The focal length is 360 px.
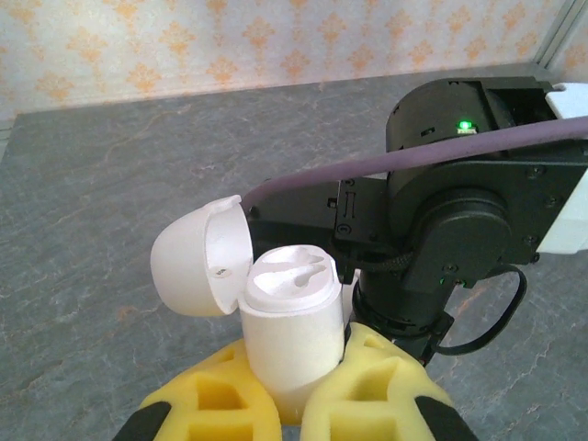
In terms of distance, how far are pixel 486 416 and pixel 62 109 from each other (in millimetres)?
751

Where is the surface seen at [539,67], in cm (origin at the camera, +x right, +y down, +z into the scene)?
(59.3, -36.5, 84.8)

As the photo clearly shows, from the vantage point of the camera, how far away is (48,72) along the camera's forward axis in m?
0.591

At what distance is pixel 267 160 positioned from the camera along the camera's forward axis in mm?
560

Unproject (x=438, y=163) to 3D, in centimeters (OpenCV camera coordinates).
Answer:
(5.5, -2.1, 13.3)

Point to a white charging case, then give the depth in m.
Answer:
(289, 322), 0.064 m

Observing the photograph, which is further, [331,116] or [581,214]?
[331,116]

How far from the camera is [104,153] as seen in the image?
553 mm

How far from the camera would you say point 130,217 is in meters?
0.469

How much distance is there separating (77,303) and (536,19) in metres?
1.037

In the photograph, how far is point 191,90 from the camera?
0.684m

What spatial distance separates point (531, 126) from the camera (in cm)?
12.3

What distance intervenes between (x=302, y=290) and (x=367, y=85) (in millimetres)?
747

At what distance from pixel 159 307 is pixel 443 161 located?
34.3 centimetres

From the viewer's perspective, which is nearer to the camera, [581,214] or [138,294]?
[581,214]

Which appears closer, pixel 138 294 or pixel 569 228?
pixel 569 228

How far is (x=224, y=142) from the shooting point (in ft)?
1.923

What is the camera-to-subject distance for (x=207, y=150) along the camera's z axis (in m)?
0.571
